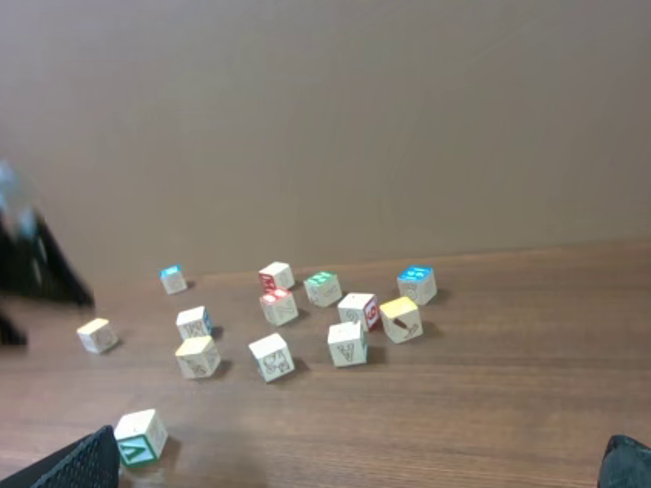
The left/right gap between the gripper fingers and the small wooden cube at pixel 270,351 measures 85 millimetres to the left.
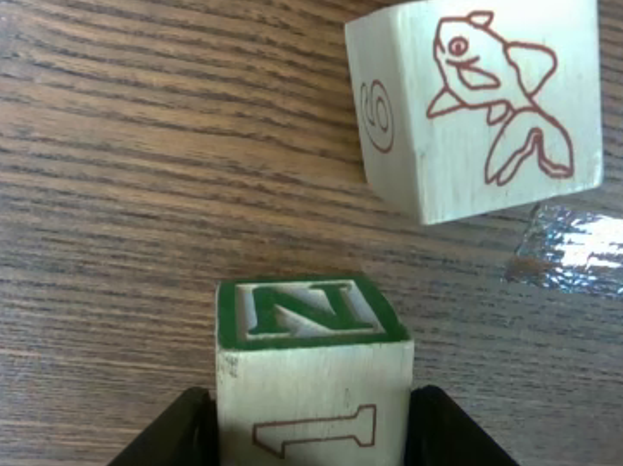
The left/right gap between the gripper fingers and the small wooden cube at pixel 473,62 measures 22 millimetres to the right.
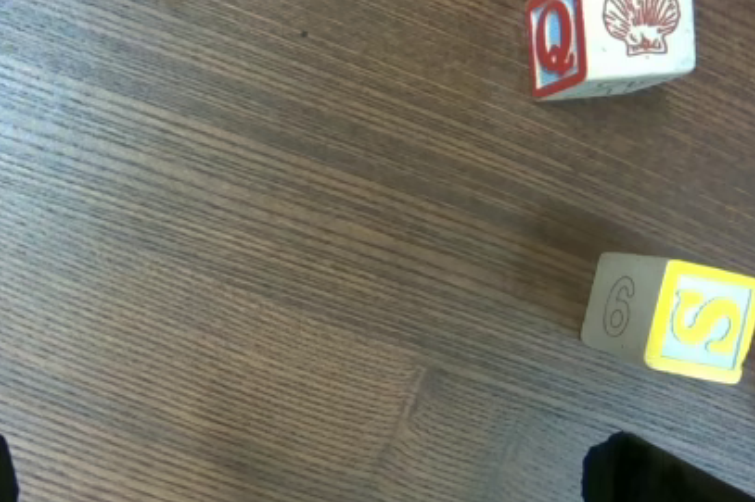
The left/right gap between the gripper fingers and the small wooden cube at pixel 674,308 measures 96 millimetres to the right.
